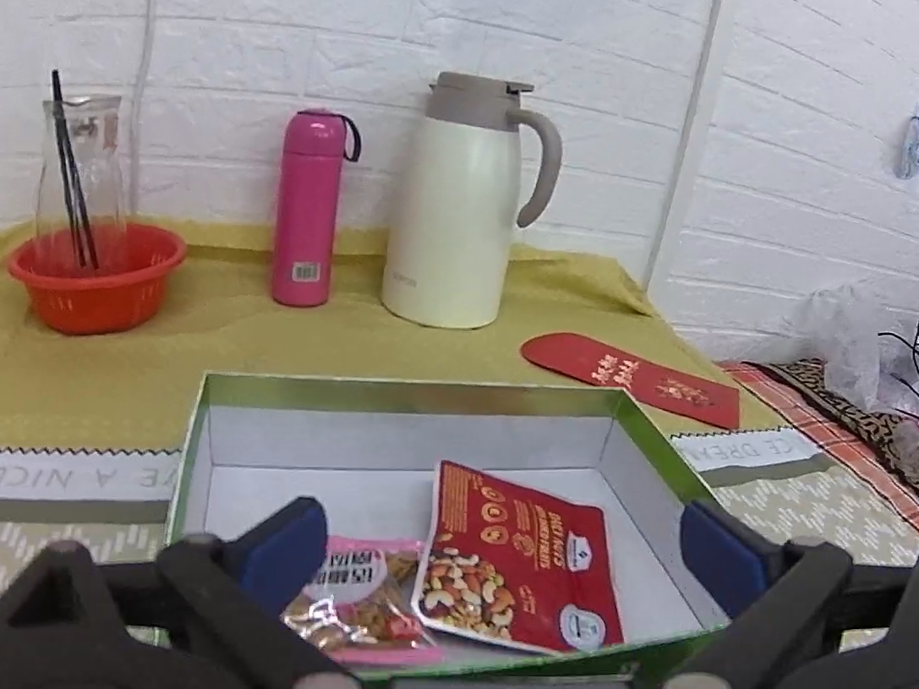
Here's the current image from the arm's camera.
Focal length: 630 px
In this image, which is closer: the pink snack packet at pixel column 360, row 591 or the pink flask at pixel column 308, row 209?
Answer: pink snack packet
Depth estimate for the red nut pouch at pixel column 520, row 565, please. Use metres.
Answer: 0.32
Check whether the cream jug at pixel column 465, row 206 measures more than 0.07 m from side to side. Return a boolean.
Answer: true
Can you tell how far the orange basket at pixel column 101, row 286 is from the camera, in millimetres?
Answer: 440
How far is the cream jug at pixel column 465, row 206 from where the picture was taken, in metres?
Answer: 0.61
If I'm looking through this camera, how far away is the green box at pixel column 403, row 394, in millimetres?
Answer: 386
